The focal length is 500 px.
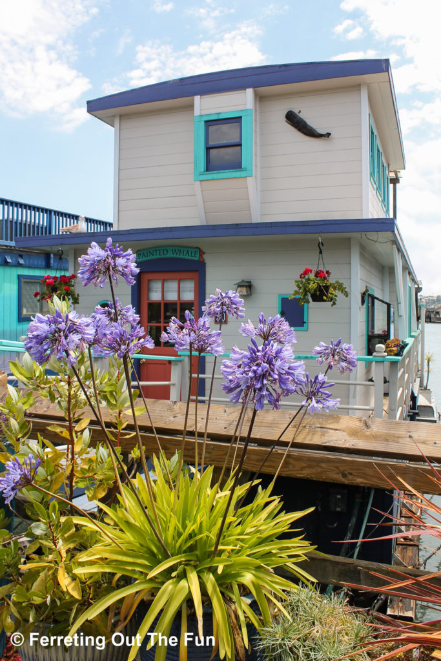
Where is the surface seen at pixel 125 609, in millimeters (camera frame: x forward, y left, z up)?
(1698, 322, -947)

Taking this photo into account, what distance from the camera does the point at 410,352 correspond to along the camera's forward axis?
9594mm

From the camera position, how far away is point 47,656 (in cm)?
181

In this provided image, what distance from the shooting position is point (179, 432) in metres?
2.59

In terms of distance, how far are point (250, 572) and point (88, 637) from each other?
66 cm

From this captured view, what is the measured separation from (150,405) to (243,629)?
1.38 m

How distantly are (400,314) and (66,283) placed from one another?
5.47 m

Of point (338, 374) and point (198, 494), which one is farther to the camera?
point (338, 374)

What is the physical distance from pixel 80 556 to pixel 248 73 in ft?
26.1

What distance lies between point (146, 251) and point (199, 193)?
1.36 m

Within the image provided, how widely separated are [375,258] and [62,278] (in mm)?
5787

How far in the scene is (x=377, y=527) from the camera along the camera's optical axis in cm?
366

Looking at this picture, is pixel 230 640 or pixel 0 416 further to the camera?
pixel 0 416

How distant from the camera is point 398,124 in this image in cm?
964

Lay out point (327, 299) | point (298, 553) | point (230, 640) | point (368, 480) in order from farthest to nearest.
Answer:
1. point (327, 299)
2. point (368, 480)
3. point (298, 553)
4. point (230, 640)

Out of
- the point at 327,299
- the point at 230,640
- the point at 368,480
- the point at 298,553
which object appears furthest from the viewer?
the point at 327,299

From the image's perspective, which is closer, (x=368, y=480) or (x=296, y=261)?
(x=368, y=480)

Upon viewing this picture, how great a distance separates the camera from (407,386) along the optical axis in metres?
9.22

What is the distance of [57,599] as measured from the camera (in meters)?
1.78

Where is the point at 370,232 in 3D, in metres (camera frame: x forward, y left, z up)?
(6.75, -2.02, 1.32)

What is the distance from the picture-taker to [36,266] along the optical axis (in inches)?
556

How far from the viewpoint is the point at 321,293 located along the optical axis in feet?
21.6

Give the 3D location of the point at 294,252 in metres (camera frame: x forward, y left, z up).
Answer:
(7.66, -1.13, 1.19)
